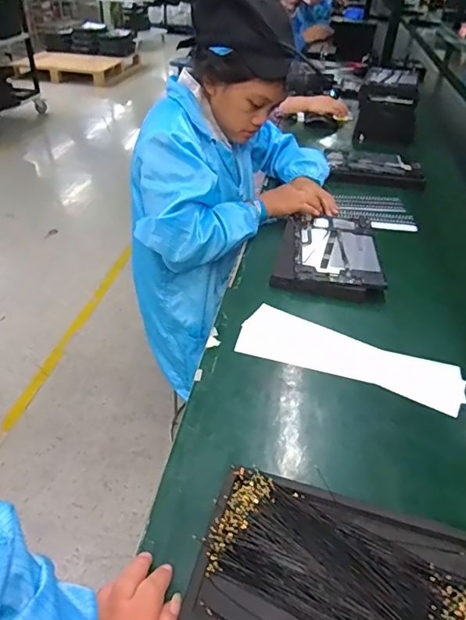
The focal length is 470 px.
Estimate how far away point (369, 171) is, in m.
1.169
